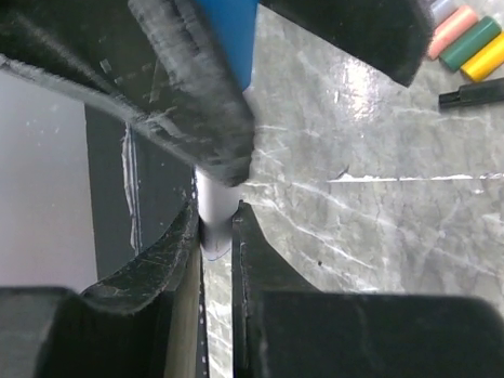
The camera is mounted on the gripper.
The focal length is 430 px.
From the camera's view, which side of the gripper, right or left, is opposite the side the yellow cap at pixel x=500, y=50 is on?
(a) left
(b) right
(a) left

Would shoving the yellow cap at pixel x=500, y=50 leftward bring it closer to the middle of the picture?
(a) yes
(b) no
(a) yes

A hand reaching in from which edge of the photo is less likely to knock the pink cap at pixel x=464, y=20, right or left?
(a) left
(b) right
(a) left

